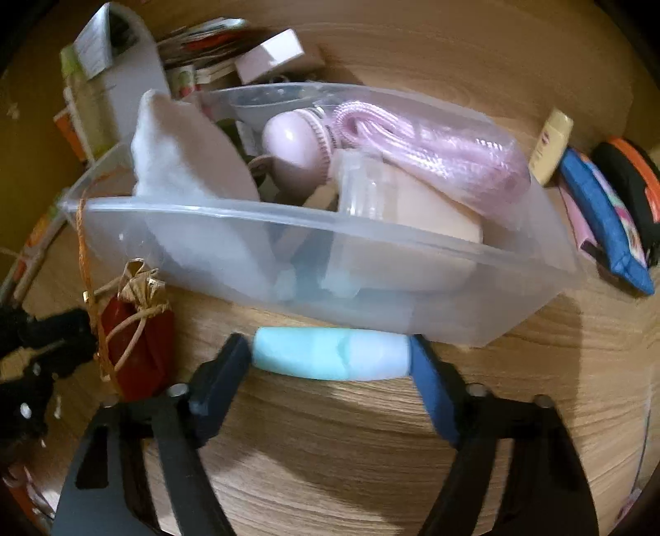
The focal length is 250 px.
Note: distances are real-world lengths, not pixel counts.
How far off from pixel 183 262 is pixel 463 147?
0.127 m

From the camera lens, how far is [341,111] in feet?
0.387

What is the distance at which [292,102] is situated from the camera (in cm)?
16.8

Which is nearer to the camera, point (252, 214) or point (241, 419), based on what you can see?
point (252, 214)

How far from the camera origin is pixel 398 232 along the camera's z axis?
2.46 inches

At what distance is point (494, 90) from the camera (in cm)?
18.4

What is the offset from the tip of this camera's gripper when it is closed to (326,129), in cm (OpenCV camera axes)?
(-0.1, -12.1, 0.2)

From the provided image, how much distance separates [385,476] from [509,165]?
13.7 centimetres

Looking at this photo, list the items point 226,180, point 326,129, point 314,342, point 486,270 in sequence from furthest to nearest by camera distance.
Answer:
point 326,129 > point 314,342 > point 226,180 > point 486,270

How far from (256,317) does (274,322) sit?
0.010 metres

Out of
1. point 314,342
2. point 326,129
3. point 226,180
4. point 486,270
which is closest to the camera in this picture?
point 486,270

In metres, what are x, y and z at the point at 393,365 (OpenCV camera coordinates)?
(0.029, 0.040, 0.103)

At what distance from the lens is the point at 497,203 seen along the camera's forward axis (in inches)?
3.18

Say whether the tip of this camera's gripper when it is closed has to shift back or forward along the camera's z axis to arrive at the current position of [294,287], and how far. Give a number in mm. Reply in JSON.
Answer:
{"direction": "back", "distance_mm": 28}

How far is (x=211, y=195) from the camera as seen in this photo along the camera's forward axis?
7.6cm

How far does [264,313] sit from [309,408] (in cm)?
5.4

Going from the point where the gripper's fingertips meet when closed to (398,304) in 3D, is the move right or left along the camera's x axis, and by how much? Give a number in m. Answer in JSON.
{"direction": "right", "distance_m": 0.027}

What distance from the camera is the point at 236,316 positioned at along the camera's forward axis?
129 mm

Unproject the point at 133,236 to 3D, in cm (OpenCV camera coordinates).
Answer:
(-9.0, -1.8, 9.3)

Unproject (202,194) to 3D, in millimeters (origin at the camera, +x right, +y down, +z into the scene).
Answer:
(-41, -26, 74)

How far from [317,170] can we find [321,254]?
0.083 meters

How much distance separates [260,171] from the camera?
149 millimetres

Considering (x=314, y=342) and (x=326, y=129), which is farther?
(x=326, y=129)

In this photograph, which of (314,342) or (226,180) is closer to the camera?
(226,180)

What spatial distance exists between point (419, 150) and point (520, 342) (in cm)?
12.4

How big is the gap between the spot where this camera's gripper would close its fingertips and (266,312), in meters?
0.037

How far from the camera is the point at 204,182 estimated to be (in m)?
0.073
